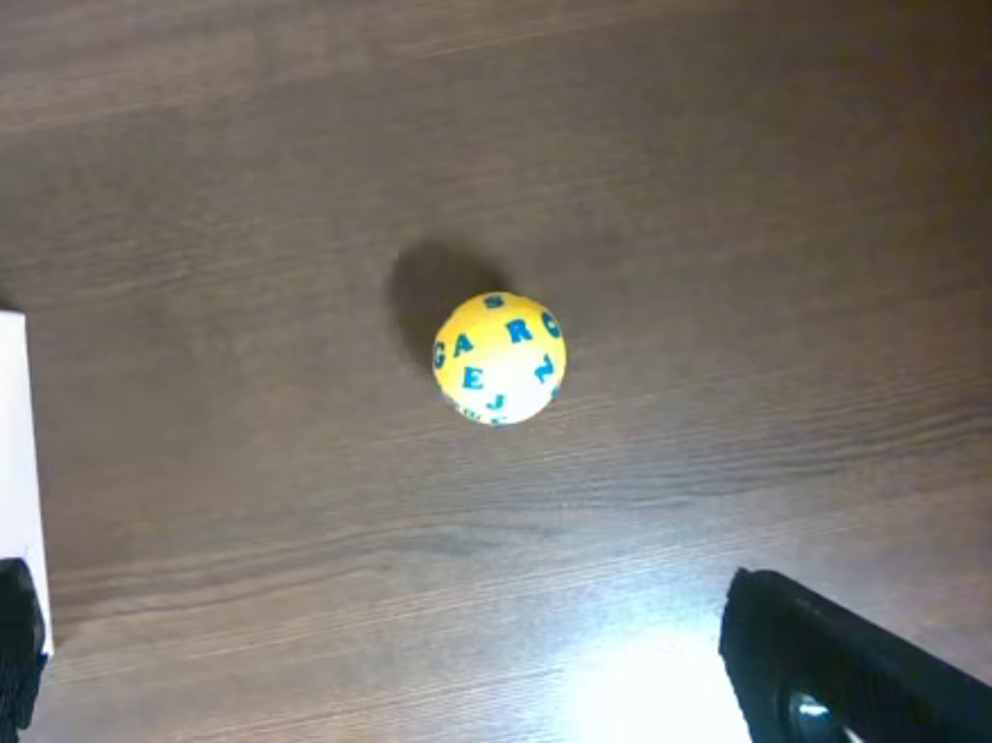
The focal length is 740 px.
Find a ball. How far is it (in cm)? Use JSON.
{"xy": [501, 338], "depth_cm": 34.5}
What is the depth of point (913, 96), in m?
0.422
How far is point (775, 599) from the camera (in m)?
0.085
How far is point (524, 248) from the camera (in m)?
0.410
